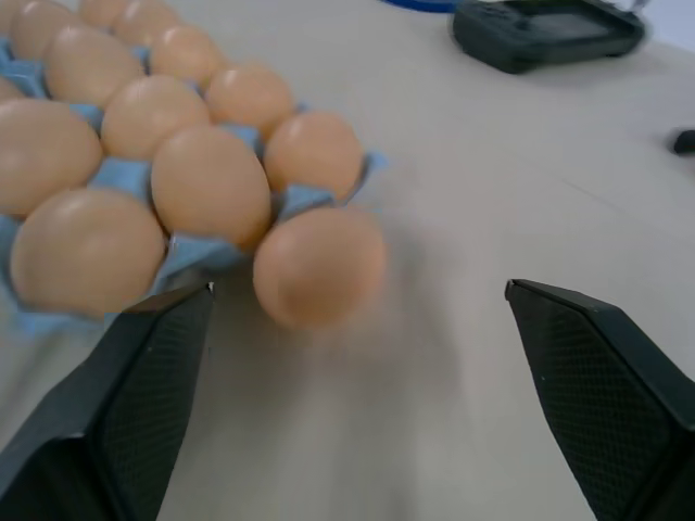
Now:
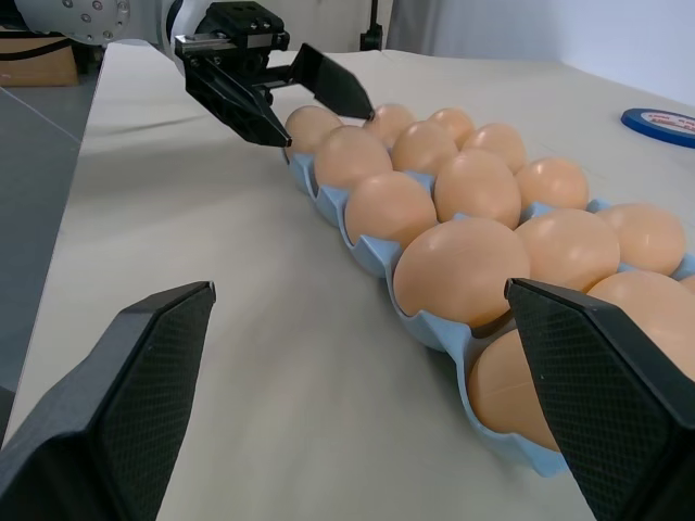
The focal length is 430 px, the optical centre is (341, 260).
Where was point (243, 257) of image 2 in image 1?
out of view
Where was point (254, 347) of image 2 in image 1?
out of view
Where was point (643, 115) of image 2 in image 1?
out of view
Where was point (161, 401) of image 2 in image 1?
on the gripper
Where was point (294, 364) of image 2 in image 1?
out of view
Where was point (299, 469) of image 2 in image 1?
out of view
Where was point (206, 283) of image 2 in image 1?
on the gripper
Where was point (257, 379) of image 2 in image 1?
out of view
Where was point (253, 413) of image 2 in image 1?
out of view
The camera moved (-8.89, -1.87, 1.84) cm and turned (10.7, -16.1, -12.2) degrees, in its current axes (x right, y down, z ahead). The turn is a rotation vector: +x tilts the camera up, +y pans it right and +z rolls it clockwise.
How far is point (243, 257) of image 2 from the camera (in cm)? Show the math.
Same point in image 1: out of view, so can't triangulate
Depth by eye: about 22.4 cm
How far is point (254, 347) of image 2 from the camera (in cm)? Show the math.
Same point in image 1: out of view, so can't triangulate
Depth by eye: about 17.3 cm
